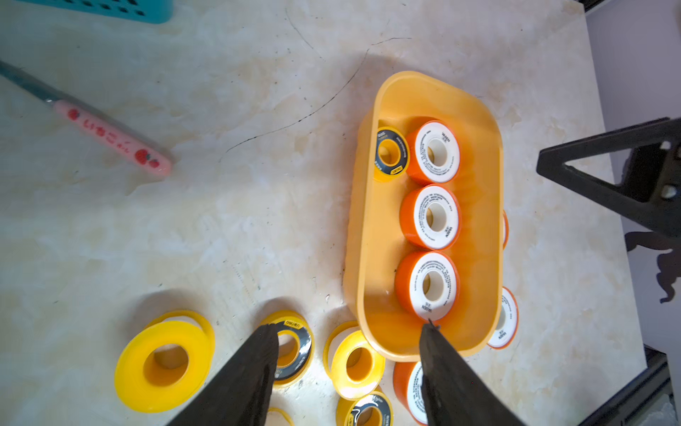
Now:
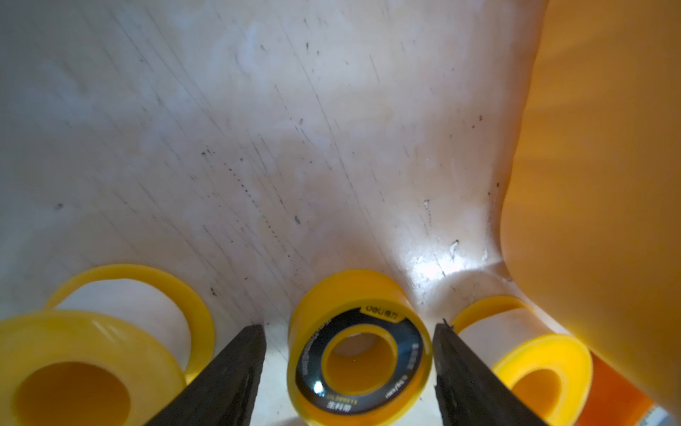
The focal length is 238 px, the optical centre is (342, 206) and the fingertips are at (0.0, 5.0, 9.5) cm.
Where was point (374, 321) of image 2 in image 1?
[290, 328]
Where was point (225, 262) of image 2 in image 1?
[225, 308]
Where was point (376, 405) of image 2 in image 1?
[291, 374]
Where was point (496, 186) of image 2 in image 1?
[343, 270]
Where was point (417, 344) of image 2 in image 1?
[308, 340]
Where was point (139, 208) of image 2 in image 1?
[193, 285]
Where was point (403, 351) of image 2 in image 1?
[302, 343]
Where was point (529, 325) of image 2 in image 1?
[356, 329]
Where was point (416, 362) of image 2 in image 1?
[308, 350]
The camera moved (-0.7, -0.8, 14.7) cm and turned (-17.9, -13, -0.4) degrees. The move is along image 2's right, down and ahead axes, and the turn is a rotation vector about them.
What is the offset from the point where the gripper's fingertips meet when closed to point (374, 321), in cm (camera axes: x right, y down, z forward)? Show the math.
Match in image 1: (290, 328)
Lens distortion: small, but non-square pixels can throw off triangulation
Depth by eye ≈ 8.2 cm
Right of the camera ≈ 1.1 cm
Down from the camera ≈ 3.7 cm
From the fingertips = (right, down, depth) − fingertips = (1.1, 3.7, 8.2) − (0.0, 5.0, 9.5) = (1.1, -1.3, -1.3) cm
Is that point where the fingertips would close? maybe
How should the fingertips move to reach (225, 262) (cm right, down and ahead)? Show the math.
Match in image 1: (225, 308)
Lens distortion: small
With the camera's turn undone = (225, 308) rotated by (17.9, 13, 0.4) degrees = (292, 223)
Shift in x = 292 − 225 = 67 px
Pixels from centre = 292 − 342 = -50 px
Depth = (focal length × move right − pixels from centre × move ahead) ÷ shift = (238 × (-0.7) − (-50) × 14.7) ÷ 67 = (-166.6 − (-735)) ÷ 67 = 568.4 ÷ 67 = 8.5 cm
Right of the camera = (x − centre x) × depth ÷ focal length = (225 − 342) × 8.5 ÷ 238 = -4.2 cm
Down from the camera = (y − centre y) × depth ÷ focal length = (262 − 206) × 8.5 ÷ 238 = 2.0 cm
From the fingertips = (right, down, depth) − fingertips = (-4.2, 2.0, 8.5) − (0.0, 5.0, 9.5) = (-4.2, -3.0, -1.0) cm
Is that point where the fingertips would close? no
